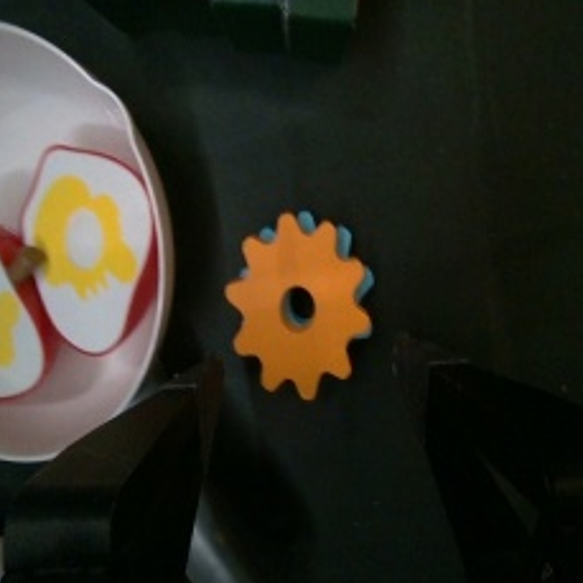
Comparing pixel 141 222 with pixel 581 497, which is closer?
pixel 581 497

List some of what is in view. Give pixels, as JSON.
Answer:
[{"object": "gears", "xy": [299, 309]}]

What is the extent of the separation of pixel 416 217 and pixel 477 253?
0.028 m

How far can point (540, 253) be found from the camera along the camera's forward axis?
163 millimetres

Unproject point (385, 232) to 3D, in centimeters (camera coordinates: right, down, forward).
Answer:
(4.0, -1.8, 16.7)

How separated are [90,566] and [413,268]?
139mm

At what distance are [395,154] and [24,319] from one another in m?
0.156

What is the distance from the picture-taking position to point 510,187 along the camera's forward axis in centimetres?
16.0

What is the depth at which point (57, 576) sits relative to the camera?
6.9 centimetres

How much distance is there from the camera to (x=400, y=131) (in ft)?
0.527

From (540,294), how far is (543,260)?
0.011m

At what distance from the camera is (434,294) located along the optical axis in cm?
16.9

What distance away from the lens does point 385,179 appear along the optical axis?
164 mm

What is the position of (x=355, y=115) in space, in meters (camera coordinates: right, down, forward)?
(0.026, -0.053, 0.161)

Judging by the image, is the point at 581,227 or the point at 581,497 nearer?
the point at 581,497

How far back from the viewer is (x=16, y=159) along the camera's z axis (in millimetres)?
162

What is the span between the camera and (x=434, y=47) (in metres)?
0.155

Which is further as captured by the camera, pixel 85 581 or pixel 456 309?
pixel 456 309
